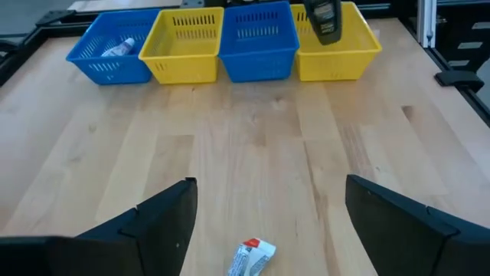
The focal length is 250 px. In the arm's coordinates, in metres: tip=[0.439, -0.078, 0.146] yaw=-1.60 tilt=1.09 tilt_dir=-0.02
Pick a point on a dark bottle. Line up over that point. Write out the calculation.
Dark bottle: at (324, 11)
Spot straight below the gripper: (264, 273)
Gap right in the picture: about 0.094 m
Gap up in the picture: about 0.295 m
Picture right, in the arm's axes = (cos(yaw), sin(yaw)) = (cos(-1.60), sin(-1.60)) = (-0.029, -1.000)
Picture up, in the arm's axes = (-sin(yaw), cos(yaw)) = (1.000, -0.029)
Move = gap right * picture right + gap up * picture up = 0.094 * (-0.029, -1.000) + 0.295 * (1.000, -0.029) = (0.292, -0.103) m
New position = tip + move = (0.439, -0.078) + (0.292, -0.103) = (0.731, -0.181) m
Length of the move = sqrt(0.292^2 + (-0.103)^2) = 0.310 m
Already lined up (within 0.02 m)? 0.310 >= 0.02, so no
